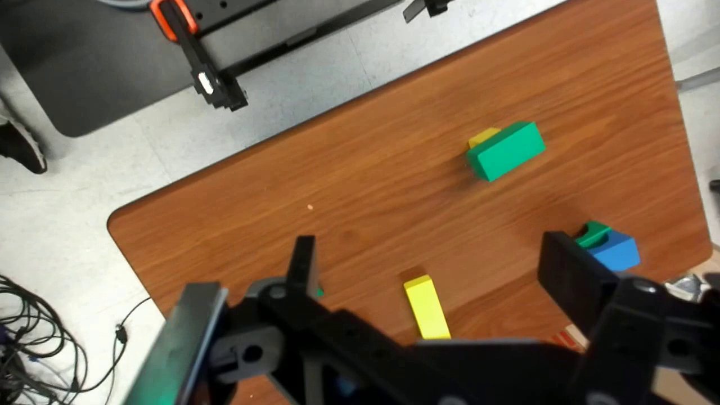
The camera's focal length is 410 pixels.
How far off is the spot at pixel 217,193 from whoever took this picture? It's about 0.402 metres away.
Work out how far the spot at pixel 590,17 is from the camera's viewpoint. I'd estimate 0.402 metres.
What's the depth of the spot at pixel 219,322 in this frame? It's 0.102 metres away.
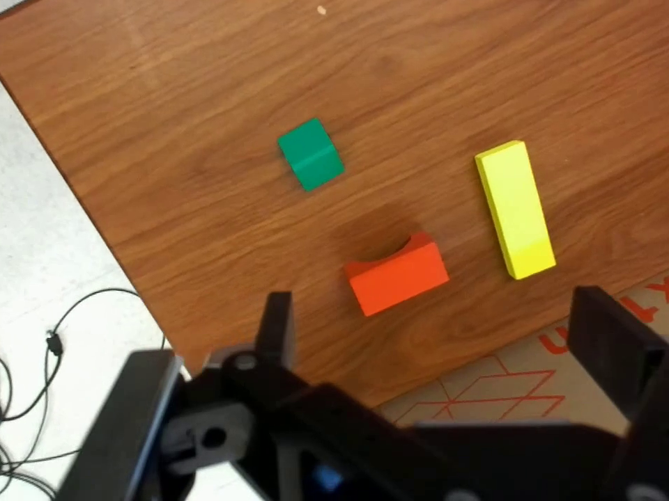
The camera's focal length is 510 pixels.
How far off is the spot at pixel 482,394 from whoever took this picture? It's about 0.375 metres away.
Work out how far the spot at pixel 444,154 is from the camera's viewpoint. I'd estimate 0.341 metres.
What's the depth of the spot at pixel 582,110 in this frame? It's 0.341 metres away.
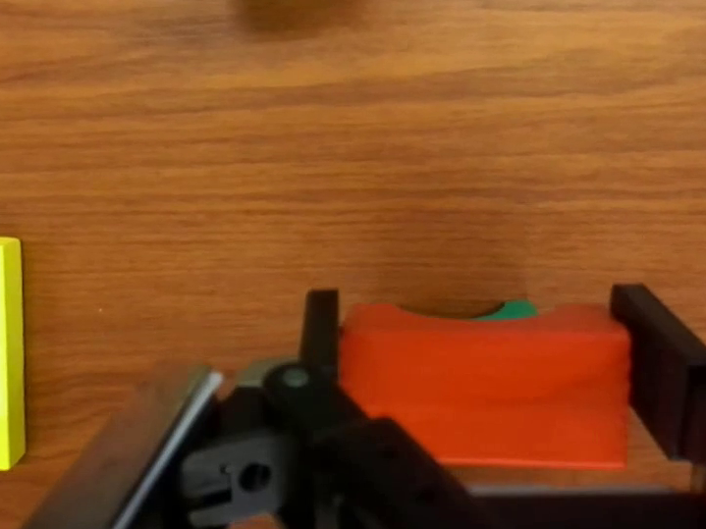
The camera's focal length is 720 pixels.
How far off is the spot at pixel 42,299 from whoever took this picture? It's about 0.289 metres away.
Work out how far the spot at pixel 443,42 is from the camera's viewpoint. I'd estimate 0.259 metres.
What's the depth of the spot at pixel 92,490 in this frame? It's 0.094 metres away.
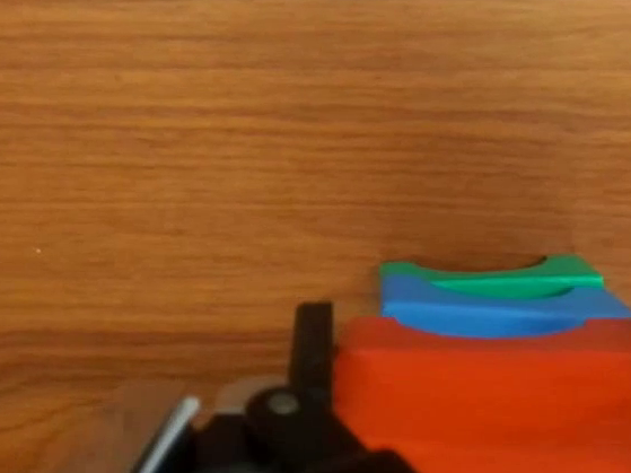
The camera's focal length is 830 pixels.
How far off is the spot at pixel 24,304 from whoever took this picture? It's about 0.271 metres away.
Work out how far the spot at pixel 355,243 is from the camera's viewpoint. I'd estimate 0.259 metres.
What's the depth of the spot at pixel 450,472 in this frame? It's 0.154 metres away.
